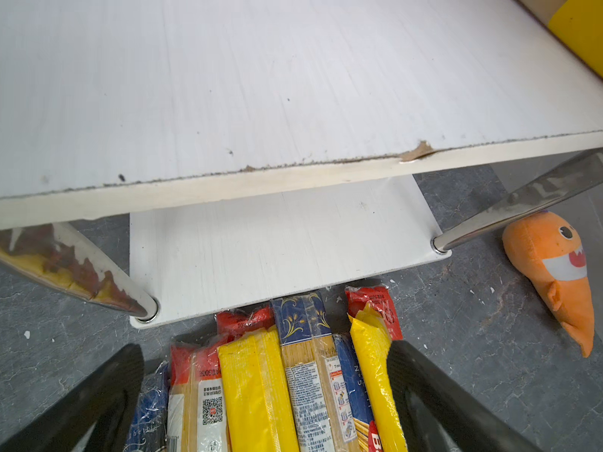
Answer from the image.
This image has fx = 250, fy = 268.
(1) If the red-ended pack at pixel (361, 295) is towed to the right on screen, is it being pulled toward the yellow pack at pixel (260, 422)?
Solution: no
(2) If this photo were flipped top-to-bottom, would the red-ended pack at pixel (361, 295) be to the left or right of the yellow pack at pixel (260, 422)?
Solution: right
